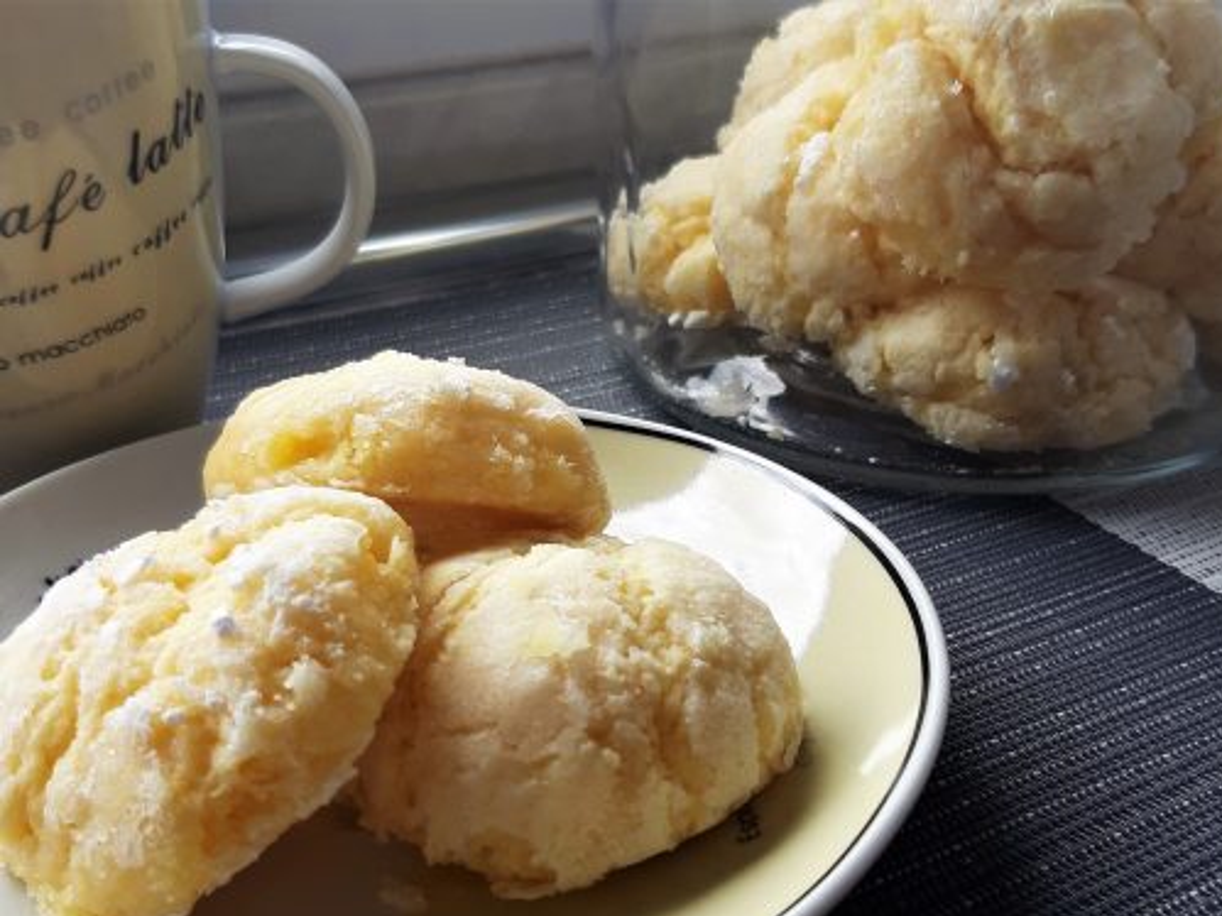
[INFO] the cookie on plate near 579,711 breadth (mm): 66
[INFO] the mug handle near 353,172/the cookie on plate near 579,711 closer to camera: cookie on plate
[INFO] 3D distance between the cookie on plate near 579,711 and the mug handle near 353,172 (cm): 15.9
